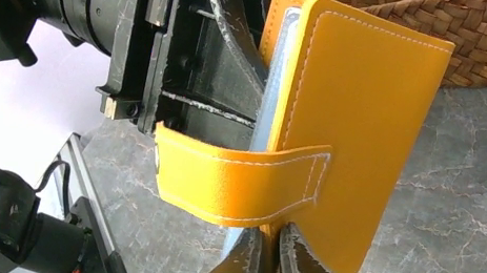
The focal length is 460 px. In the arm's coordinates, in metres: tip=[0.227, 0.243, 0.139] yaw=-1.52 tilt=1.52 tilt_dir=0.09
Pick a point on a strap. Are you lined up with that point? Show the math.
Strap: at (240, 188)
Where the gripper would land if lowered straight down: (271, 230)
Gap right in the picture ≈ 0.013 m, ignoring height (the point only appears left of the landing spot because of the viewpoint)
Gap up in the picture ≈ -0.005 m, ignoring height (the point only appears above the landing spot because of the viewpoint)
Picture right, in the arm's axes = (cos(yaw), sin(yaw)) = (cos(-1.52), sin(-1.52)) = (0.051, -0.999)
Picture up, in the arm's axes = (-sin(yaw), cos(yaw)) = (0.999, 0.051)
Move = gap right × picture right + gap up × picture up = 0.013 × (0.051, -0.999) + (-0.005) × (0.999, 0.051) = (-0.004, -0.013) m
Goal = tip + move = (0.227, 0.243) + (-0.004, -0.013) = (0.223, 0.230) m
Distance to move = √((-0.004)² + (-0.013)²) = 0.014 m
Lined up (within 0.02 m)? 0.014 < 0.02, so yes
